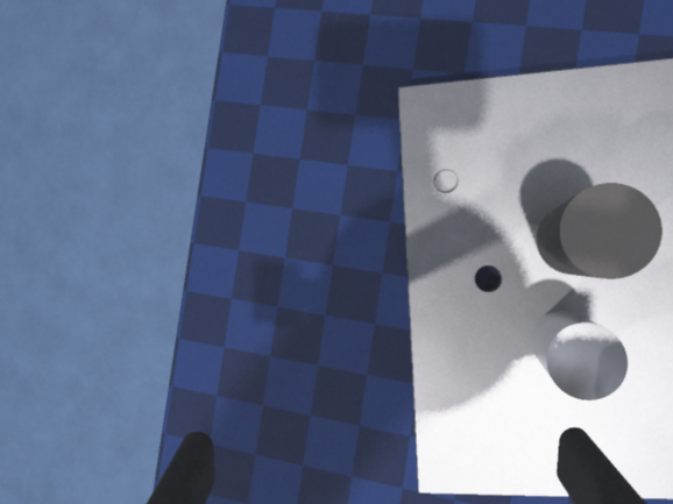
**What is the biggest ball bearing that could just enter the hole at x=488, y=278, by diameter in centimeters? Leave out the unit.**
1.1

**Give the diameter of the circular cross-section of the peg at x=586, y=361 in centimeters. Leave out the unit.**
2.4

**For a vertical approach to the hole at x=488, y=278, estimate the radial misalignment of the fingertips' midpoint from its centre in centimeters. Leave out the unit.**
5.1

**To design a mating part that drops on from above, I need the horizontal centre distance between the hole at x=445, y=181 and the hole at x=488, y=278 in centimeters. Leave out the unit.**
4.2

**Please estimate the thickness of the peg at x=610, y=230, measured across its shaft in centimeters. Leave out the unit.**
2.7

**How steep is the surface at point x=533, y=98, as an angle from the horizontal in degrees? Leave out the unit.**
0

